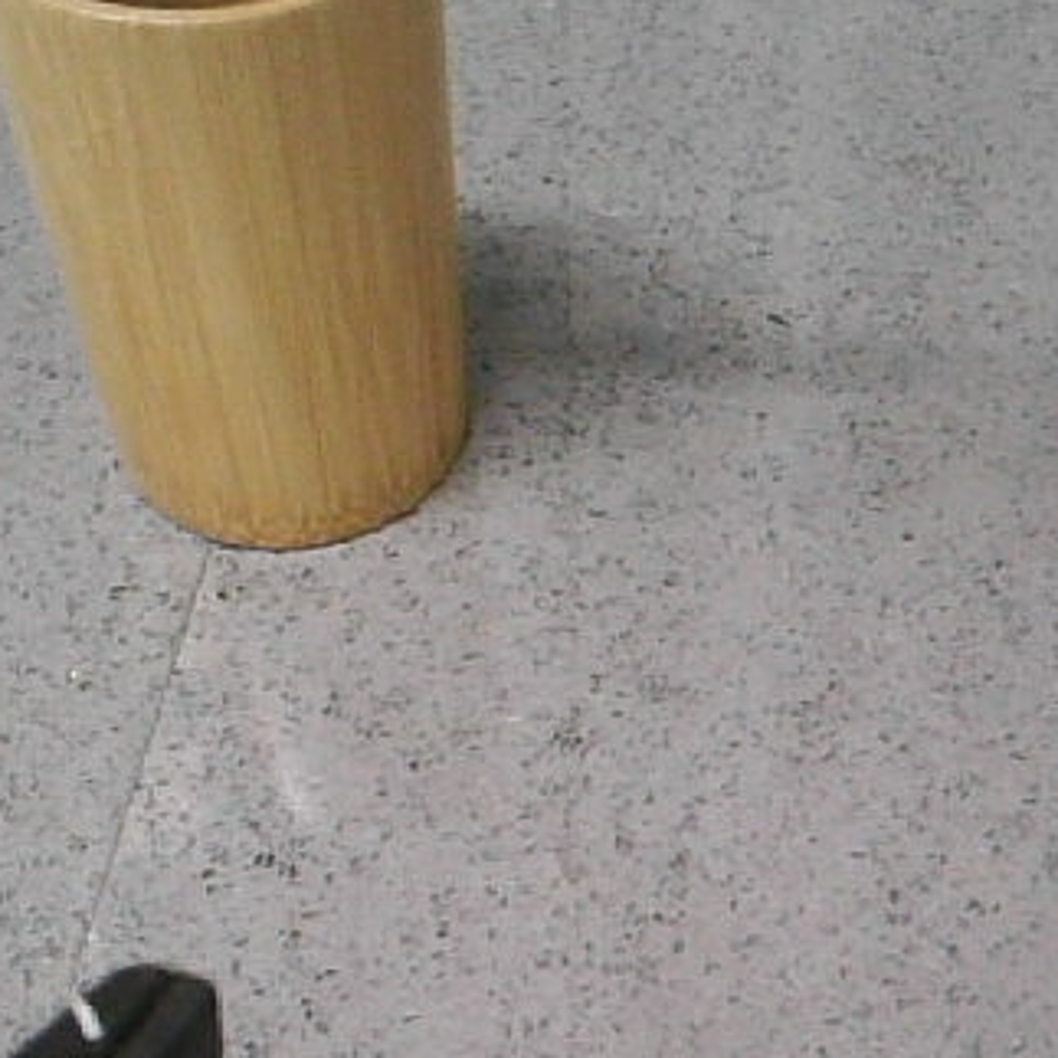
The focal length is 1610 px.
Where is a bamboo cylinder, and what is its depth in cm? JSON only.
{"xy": [230, 126], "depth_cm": 26.9}
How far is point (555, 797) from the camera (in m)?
0.32
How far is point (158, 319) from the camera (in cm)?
30.6
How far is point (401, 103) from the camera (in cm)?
28.5
